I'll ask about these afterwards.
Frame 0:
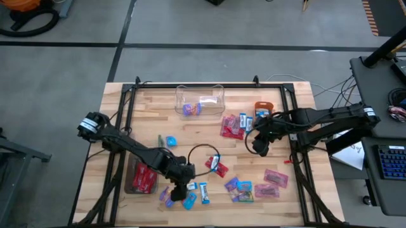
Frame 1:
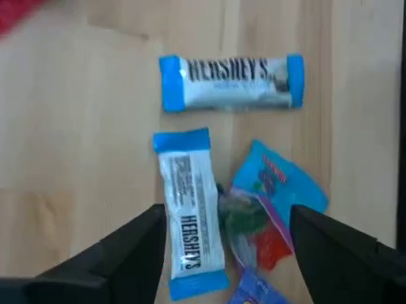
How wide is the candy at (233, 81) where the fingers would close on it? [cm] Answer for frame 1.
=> Approx. 2.9 cm.
